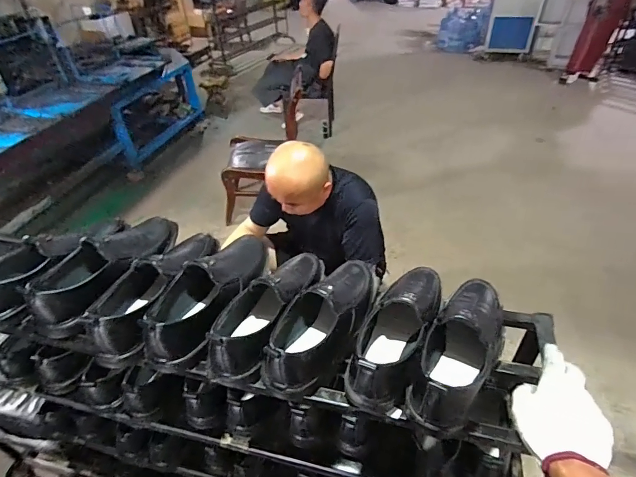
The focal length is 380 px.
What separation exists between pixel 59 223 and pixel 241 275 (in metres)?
2.33

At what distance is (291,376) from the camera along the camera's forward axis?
1.761 ft

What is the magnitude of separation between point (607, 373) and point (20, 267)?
261.3cm

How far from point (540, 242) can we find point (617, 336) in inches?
26.18

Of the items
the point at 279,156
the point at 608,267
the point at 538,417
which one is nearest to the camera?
the point at 538,417

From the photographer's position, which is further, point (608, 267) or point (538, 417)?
point (608, 267)

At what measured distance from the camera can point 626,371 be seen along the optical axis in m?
1.96

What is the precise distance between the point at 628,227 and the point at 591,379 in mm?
977

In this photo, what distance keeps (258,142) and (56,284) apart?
200.1 centimetres

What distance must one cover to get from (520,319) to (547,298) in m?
2.06

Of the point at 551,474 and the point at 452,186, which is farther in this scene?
the point at 452,186

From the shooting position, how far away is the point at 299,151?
107.6 centimetres

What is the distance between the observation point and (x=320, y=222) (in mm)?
1358

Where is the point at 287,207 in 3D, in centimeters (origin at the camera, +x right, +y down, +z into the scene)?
(-9.4, -9.6, 116.8)

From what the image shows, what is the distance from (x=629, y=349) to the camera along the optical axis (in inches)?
78.49

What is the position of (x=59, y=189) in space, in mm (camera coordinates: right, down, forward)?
(-1598, -308, 2380)

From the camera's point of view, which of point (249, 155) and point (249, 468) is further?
point (249, 155)

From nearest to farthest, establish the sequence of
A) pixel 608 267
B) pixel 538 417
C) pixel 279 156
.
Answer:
pixel 538 417 < pixel 279 156 < pixel 608 267

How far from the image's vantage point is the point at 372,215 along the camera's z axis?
4.185 feet

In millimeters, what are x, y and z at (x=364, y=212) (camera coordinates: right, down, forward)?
(155, -87, 1246)

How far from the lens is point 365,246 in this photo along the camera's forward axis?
1257 mm

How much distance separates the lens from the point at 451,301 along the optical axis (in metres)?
0.59

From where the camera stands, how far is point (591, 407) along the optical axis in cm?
47.3
